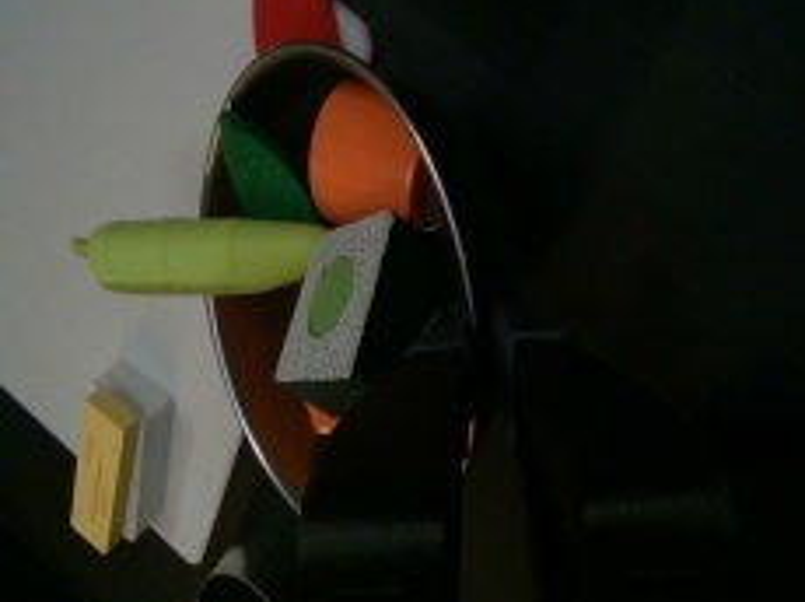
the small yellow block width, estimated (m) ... 0.026
